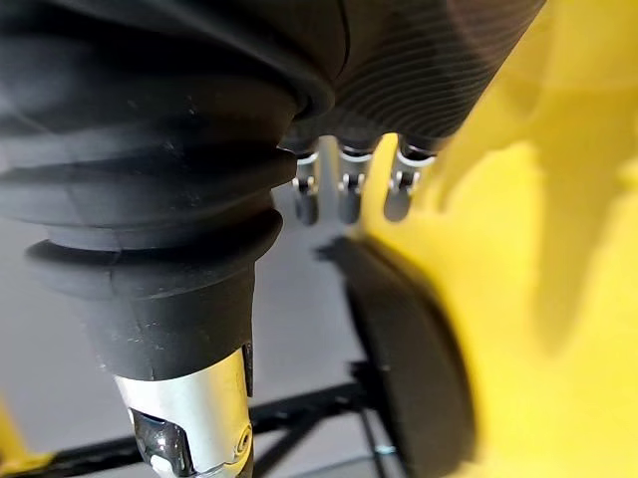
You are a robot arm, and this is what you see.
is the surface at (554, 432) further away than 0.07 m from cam yes
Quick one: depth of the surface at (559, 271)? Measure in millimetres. ~117 mm
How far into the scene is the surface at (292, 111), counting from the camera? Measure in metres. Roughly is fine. ~0.06 m
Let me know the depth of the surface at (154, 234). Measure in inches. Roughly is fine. ~2 in
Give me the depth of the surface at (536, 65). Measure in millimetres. ~107 mm
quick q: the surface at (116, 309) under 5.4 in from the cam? yes
